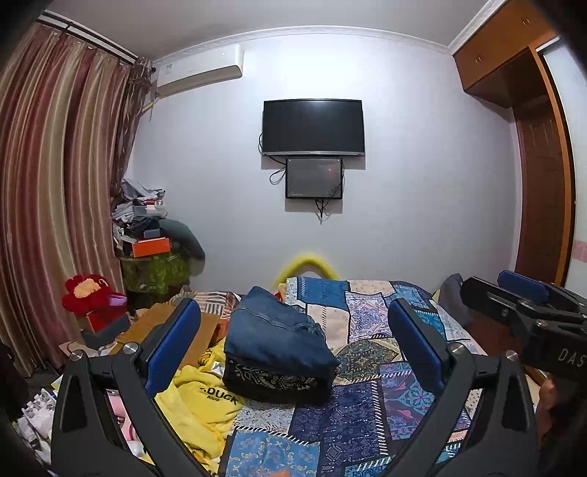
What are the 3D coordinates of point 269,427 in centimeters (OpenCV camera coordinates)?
(-5.0, 38.6, 33.4)

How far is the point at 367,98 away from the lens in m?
1.398

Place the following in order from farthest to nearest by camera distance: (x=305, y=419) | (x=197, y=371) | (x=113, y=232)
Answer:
(x=113, y=232) → (x=197, y=371) → (x=305, y=419)

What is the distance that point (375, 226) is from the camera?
1.552 meters

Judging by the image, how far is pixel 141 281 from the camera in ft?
4.311

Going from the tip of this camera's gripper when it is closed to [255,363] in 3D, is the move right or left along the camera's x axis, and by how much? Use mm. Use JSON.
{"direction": "left", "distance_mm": 74}

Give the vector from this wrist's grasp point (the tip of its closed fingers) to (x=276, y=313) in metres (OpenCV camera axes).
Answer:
(-0.044, 0.159, 0.419)

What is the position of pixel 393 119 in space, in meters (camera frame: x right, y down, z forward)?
(0.747, -0.882, 1.405)

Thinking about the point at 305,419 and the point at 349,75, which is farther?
the point at 349,75

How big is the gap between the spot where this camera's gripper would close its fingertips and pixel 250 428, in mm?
410

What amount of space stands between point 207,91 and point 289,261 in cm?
157.3

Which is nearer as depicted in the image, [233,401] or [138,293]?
[233,401]

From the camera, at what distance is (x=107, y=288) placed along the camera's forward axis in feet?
2.509

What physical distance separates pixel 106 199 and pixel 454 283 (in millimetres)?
2760

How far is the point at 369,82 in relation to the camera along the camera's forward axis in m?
1.370

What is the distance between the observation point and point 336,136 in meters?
1.420

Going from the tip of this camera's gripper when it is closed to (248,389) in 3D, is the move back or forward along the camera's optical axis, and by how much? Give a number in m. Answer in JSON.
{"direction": "forward", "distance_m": 0.277}

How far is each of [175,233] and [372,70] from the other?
193.7cm

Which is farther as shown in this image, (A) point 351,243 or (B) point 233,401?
(A) point 351,243

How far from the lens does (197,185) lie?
163.1 centimetres

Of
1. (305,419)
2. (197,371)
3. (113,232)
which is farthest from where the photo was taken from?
(113,232)

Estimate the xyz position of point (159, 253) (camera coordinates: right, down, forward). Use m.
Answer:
(-0.902, 0.113, 1.321)

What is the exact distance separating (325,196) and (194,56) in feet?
5.445

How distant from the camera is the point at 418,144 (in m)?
1.415

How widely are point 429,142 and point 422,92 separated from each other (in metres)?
0.453

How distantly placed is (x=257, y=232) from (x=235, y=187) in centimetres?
37.5

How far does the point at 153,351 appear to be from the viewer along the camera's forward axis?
0.073 metres
